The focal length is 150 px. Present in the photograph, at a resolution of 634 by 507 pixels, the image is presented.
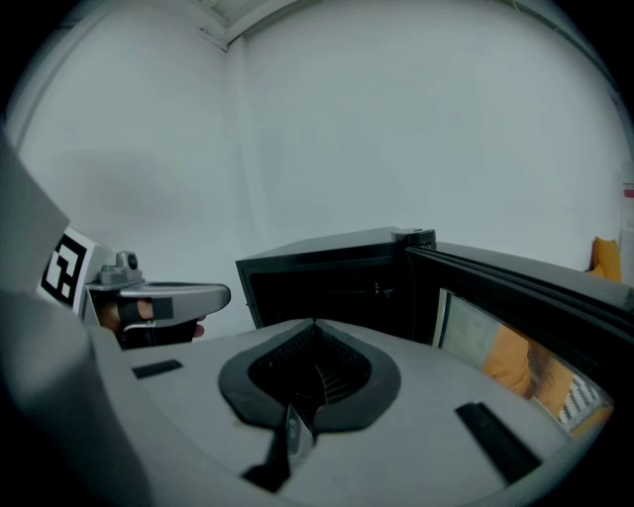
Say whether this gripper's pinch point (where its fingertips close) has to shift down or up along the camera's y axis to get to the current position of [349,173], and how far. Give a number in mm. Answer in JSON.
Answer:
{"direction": "up", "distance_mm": 337}

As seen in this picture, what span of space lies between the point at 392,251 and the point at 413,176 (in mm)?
410

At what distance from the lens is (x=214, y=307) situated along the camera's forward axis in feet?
0.42

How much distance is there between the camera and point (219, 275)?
59.9 cm

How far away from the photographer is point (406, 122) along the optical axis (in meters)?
0.39

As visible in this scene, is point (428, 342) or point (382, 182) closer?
point (428, 342)

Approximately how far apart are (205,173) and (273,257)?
63.8 cm

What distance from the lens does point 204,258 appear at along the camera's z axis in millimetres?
547

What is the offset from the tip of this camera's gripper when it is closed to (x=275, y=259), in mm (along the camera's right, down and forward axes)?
(-73, -33, 177)

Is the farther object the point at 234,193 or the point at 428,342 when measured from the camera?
the point at 234,193

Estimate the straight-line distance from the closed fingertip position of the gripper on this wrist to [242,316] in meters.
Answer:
0.73

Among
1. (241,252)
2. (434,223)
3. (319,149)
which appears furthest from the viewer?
(241,252)

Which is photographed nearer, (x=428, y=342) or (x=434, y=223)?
(x=428, y=342)

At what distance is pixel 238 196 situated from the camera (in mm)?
657

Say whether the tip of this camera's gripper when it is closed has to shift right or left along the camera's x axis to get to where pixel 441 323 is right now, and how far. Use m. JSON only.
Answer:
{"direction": "right", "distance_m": 0.158}

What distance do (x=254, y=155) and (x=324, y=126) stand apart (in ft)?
1.18

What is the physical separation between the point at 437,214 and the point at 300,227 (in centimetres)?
53.3

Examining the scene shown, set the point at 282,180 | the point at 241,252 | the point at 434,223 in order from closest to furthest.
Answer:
1. the point at 434,223
2. the point at 282,180
3. the point at 241,252

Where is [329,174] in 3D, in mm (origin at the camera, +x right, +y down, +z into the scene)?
(48, -290, 541)

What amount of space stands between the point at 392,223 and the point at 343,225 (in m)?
0.18

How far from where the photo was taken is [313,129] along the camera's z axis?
516 mm

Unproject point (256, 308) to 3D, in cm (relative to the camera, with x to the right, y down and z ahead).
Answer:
(-14.7, 14.2, 33.3)

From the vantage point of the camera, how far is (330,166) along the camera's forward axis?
53.2 centimetres

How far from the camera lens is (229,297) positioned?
14.2 cm

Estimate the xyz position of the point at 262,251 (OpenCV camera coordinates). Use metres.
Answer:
(-0.254, 0.006, 0.668)

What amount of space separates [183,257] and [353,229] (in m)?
0.67

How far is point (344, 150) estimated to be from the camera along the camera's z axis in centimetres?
50.0
